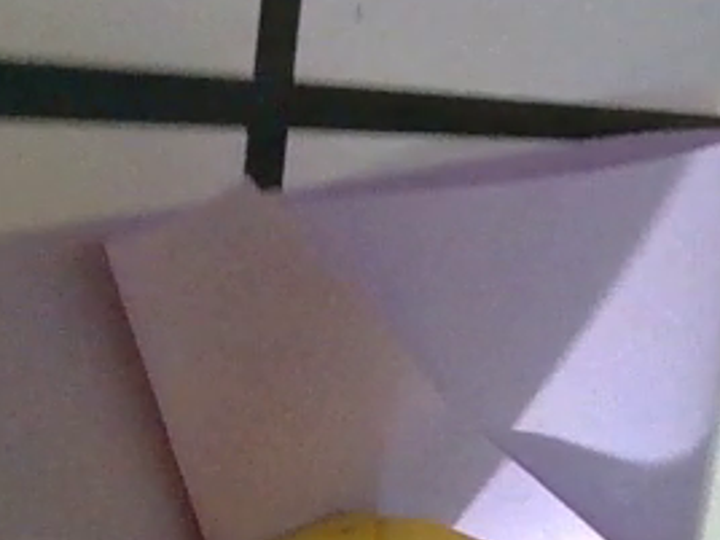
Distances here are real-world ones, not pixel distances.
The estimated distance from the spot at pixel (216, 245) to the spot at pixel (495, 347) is 4 cm.
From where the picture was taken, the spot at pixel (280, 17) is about 8 cm away.
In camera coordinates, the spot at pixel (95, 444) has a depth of 8 cm.
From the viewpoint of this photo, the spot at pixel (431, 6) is 9 cm away.
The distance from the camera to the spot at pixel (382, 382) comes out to 9 cm.
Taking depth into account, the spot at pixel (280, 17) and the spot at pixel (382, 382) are 3 cm apart.
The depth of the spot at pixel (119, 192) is 7 cm.
